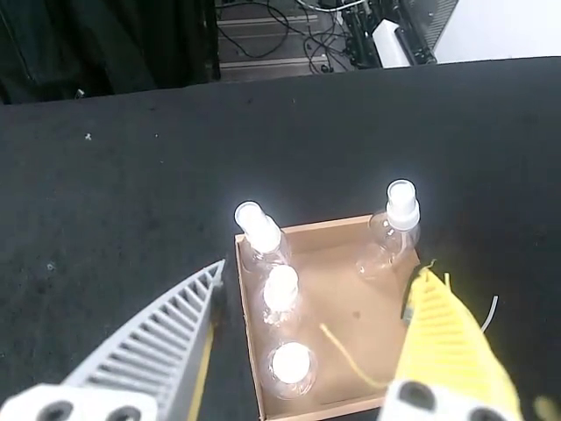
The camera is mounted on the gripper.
> In this picture, how far from the camera is pixel (59, 142)? Answer in mm. Roughly is fine. Just the number.
483
> In this picture, how far from the camera is pixel (214, 232)? Answer in mm. Roughly is fine. Just the number.
424
> In this picture, how far from the camera is pixel (381, 24)? Answer in mm. Roughly is fine. Just the number.
1405
> In this picture, how far from the camera is pixel (391, 363)? Answer in mm. Roughly is fine. Just the number.
364
> In this picture, how far from the camera is pixel (459, 284)? Answer in mm. Roughly is fine. Just the number.
398
